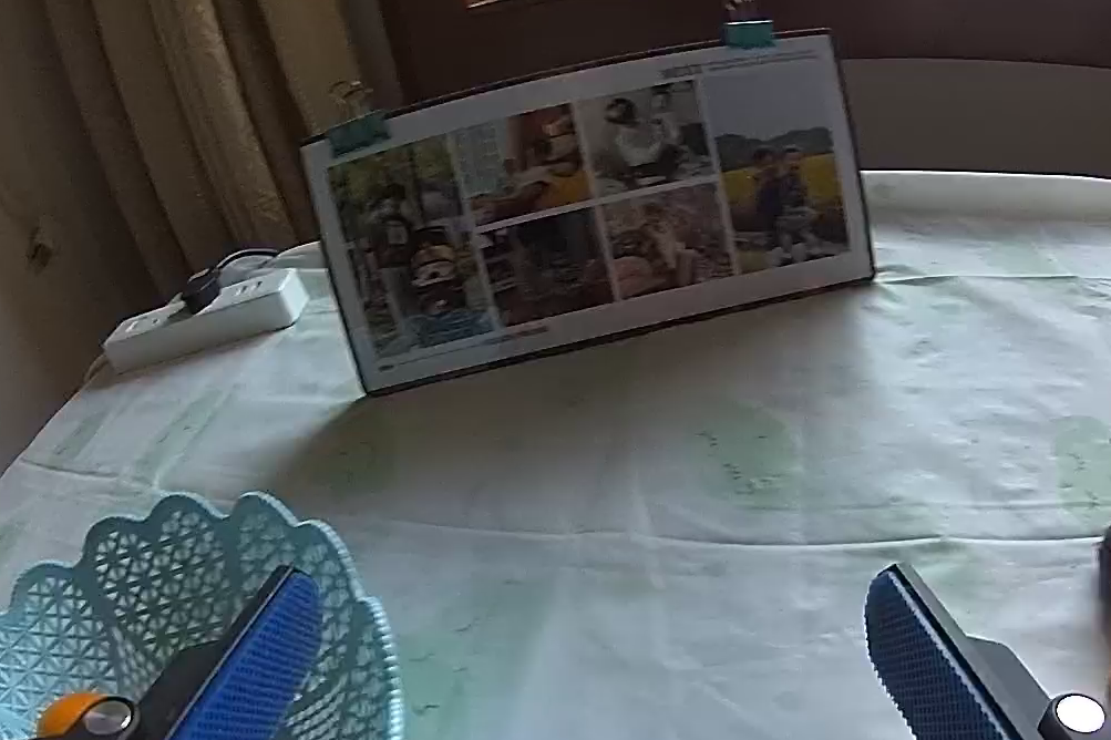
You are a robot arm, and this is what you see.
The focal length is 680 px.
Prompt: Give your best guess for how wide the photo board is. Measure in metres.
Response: 0.141m

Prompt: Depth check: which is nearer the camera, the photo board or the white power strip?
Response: the photo board

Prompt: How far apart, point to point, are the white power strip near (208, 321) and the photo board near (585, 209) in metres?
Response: 0.310m

